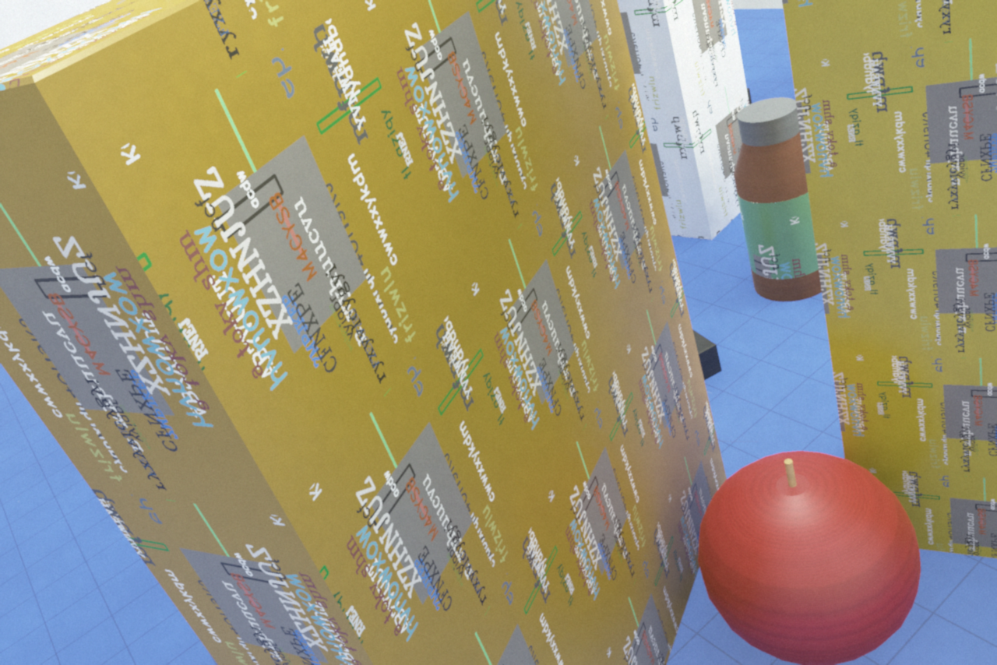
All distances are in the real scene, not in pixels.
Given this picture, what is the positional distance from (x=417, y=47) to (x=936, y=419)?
21.4 centimetres

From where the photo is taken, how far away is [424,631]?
0.642 ft

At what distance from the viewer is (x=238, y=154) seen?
14.9 centimetres

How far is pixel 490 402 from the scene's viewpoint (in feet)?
0.719

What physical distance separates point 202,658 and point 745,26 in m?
0.793

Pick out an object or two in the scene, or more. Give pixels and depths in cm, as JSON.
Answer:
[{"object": "bottle", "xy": [776, 202], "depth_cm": 46.2}]

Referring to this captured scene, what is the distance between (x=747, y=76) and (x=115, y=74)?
29.54 inches

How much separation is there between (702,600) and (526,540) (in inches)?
5.55

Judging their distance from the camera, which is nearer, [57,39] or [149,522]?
[57,39]

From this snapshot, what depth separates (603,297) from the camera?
0.910 ft

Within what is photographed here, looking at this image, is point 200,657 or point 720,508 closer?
point 720,508

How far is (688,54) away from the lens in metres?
0.523

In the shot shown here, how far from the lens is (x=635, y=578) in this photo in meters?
0.301

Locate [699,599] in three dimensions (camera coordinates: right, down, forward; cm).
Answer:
(7.8, 10.3, 34.7)

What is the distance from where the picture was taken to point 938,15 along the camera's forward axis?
0.746 ft

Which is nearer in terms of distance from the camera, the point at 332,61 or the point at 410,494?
the point at 332,61

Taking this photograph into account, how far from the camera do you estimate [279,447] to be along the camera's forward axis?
15.7 cm

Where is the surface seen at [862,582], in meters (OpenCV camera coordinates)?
(0.111, 0.076, 0.273)
